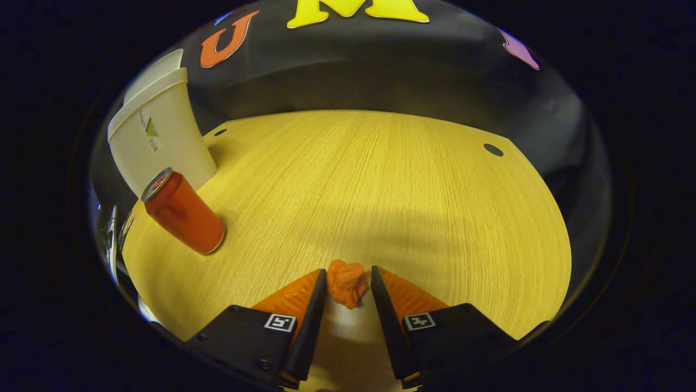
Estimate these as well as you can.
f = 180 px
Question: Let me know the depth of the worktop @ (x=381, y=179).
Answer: About 0.228 metres.

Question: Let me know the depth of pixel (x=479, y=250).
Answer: About 0.147 metres.

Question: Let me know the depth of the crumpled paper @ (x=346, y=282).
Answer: About 0.122 metres.

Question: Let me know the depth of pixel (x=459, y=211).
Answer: About 0.185 metres.

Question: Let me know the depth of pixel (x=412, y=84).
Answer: About 0.322 metres.

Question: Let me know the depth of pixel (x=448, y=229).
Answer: About 0.170 metres.

